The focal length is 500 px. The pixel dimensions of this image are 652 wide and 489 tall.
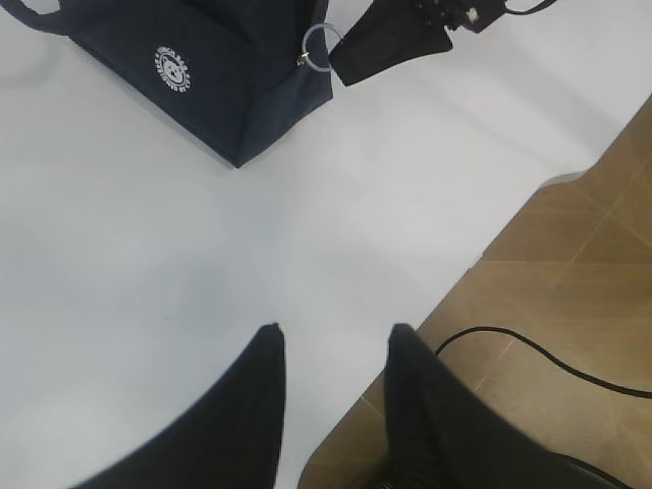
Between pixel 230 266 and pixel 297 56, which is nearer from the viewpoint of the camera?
pixel 297 56

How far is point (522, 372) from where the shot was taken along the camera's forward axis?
1141mm

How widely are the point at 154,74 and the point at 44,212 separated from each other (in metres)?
0.135

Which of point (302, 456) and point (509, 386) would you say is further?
point (509, 386)

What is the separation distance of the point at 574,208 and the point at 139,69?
49.38 inches

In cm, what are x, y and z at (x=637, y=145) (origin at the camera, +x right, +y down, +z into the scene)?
(90.2, -24.0, 146.7)

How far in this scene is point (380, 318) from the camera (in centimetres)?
37.8

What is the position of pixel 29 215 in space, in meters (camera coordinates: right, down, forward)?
(-0.225, -0.009, 0.383)

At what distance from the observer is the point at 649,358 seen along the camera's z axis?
1.199 meters

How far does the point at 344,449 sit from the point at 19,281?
816mm

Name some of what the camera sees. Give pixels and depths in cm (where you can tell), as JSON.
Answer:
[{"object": "black cable", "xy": [538, 347]}, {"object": "brown floor", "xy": [571, 256], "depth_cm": 128.3}]

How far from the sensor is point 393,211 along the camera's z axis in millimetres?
420

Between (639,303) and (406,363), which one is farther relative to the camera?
(639,303)

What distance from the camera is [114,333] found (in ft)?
1.155

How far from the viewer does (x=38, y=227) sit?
1.245 ft

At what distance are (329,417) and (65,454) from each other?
0.168 m

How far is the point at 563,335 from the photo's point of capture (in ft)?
3.911

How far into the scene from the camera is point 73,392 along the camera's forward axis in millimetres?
333
